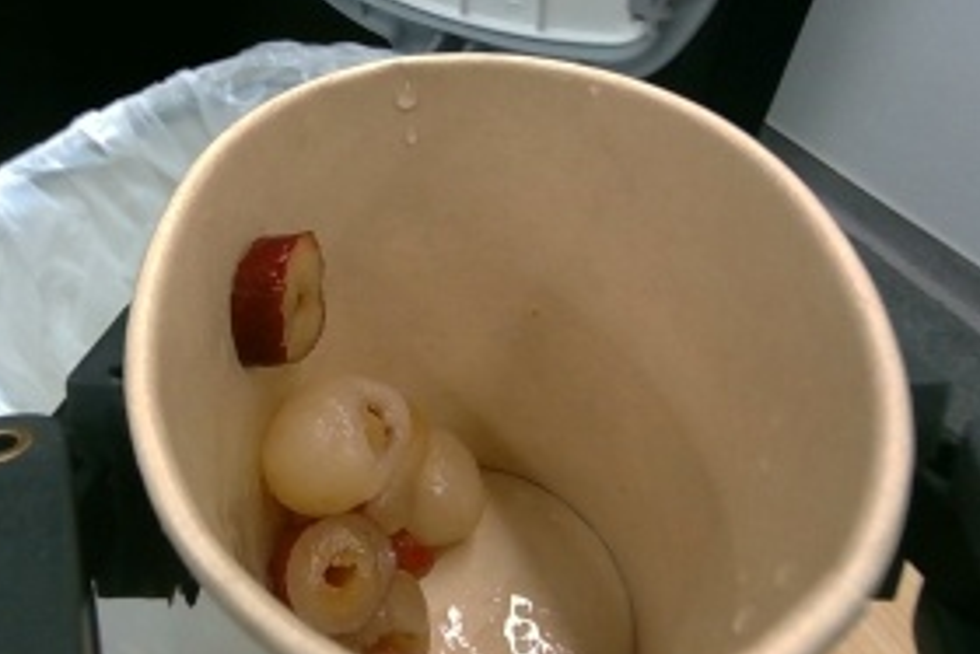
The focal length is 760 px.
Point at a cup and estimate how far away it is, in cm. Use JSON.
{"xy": [572, 333], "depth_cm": 13.3}
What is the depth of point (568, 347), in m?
0.136
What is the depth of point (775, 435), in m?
0.086
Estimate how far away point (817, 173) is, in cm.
161.6
